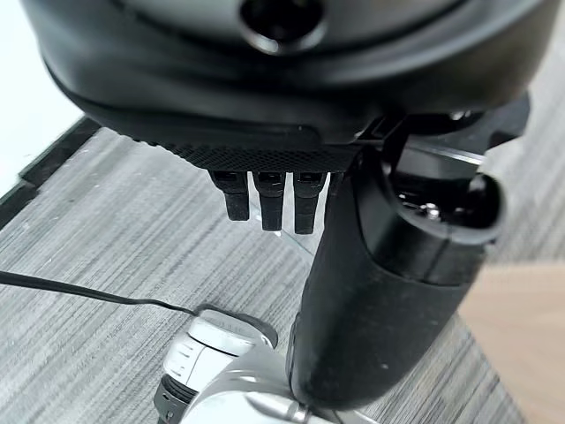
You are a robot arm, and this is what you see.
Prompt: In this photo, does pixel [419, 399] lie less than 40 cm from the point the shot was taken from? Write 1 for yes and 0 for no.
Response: 0

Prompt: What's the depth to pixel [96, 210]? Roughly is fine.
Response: Close to 57 cm.

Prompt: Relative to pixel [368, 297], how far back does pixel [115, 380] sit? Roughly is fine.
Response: Looks like 47 cm.

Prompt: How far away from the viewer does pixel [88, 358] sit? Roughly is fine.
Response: Looks like 53 cm.

